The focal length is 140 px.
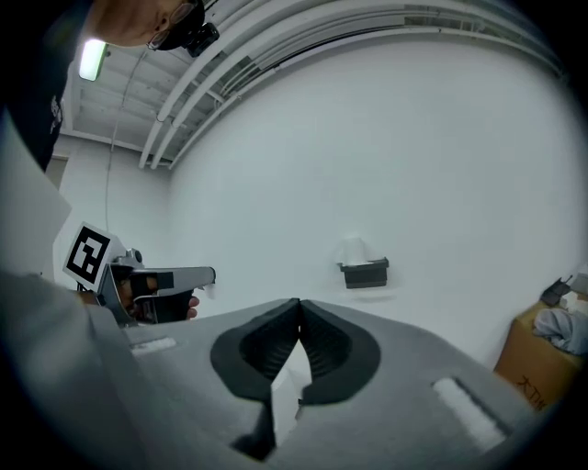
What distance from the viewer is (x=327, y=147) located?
605mm

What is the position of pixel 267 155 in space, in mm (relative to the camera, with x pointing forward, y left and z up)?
(771, 165, 462)

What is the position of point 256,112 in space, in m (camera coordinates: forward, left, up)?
(0.851, 0.293, 0.916)

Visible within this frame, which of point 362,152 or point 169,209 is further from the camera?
point 169,209

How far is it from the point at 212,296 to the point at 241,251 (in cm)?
57.7

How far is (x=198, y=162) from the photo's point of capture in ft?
4.008

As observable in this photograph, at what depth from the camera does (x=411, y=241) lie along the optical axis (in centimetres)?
44.5

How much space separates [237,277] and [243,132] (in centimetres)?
106.7

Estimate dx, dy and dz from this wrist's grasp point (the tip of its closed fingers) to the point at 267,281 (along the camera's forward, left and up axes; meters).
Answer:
(0.635, 0.145, -0.224)

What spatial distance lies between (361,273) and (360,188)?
1.124ft

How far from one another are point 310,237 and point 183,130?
7.818ft

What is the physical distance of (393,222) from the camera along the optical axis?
1.566 feet

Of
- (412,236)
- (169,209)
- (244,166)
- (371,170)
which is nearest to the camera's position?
(412,236)

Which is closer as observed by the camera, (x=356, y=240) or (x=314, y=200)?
(x=356, y=240)

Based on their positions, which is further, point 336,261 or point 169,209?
point 169,209

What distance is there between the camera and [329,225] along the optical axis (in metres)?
0.596

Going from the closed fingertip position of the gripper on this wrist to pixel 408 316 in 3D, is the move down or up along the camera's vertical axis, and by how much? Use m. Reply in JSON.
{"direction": "down", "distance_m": 0.299}

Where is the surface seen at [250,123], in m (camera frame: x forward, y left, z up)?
(0.873, 0.340, 0.826)

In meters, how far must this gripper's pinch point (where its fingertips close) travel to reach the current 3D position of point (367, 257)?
0.513

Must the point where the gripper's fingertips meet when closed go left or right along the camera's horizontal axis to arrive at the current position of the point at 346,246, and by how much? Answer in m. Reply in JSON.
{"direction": "right", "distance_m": 0.213}

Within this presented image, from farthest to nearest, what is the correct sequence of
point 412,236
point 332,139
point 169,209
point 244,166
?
point 169,209, point 244,166, point 332,139, point 412,236

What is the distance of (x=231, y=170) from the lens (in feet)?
3.052

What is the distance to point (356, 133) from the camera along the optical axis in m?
0.539

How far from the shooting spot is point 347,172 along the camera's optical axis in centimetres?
56.3

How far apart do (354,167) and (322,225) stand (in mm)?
293

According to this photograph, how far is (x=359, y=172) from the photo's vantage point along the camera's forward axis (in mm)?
540

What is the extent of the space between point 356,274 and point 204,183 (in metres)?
1.383
